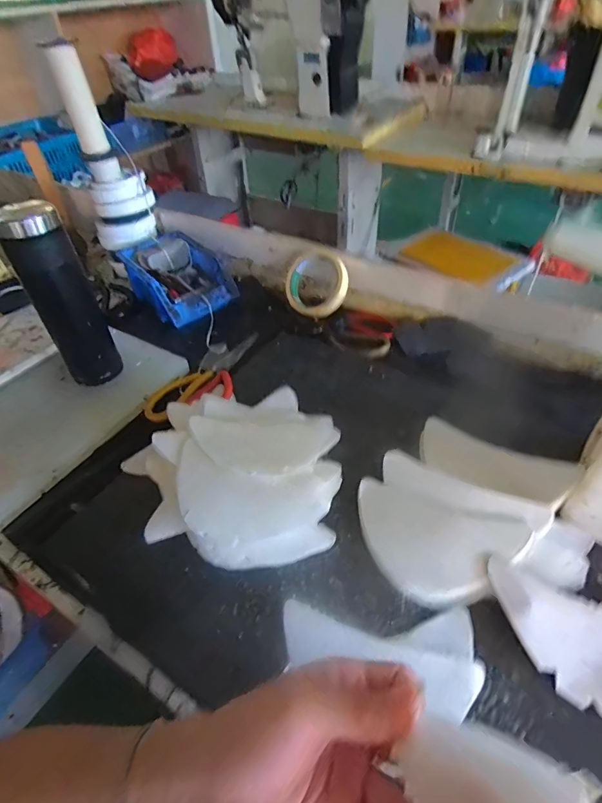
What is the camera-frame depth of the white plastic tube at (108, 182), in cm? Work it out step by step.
Edge pixels: (66, 40), (127, 248)
Real span across the line of sight ≈ 34.9 cm
Span in the image = √((127 - 66)² + (248 - 40)²) = 217 px
Focal length ≈ 410 px
Distance from the camera = focal length · real span / span in the image = 410 · 34.9 / 217 = 65.9 cm
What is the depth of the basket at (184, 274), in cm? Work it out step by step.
Edge pixels: (159, 236), (201, 320)
Real span across the line of sight ≈ 15.7 cm
Span in the image = √((201 - 159)² + (320 - 236)²) = 94 px
Distance from the camera = focal length · real span / span in the image = 410 · 15.7 / 94 = 68.5 cm
